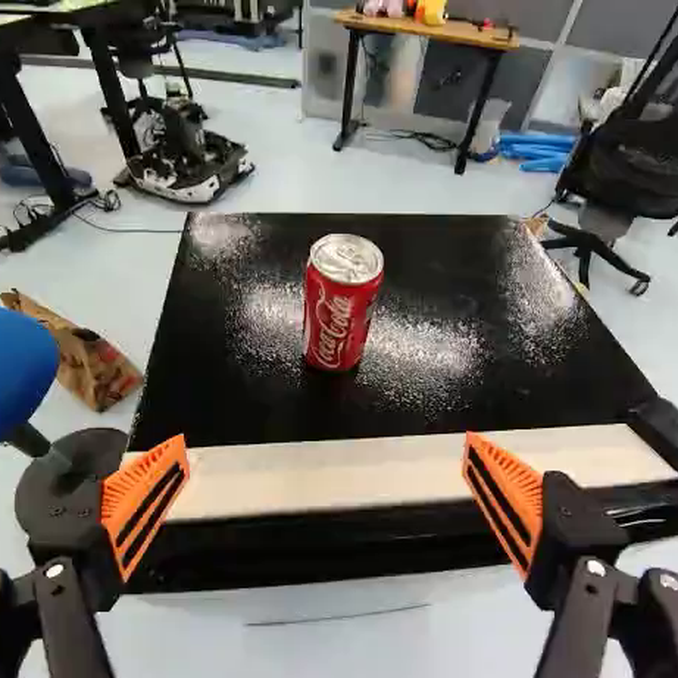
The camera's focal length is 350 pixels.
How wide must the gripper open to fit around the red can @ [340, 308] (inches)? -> roughly 2 in
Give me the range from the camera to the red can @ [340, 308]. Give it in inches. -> The depth is 10 in.
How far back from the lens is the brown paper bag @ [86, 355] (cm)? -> I'd estimate 98 cm.
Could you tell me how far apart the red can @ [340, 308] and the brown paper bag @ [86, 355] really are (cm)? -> approx 98 cm
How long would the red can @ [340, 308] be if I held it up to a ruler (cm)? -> 11 cm, roughly.
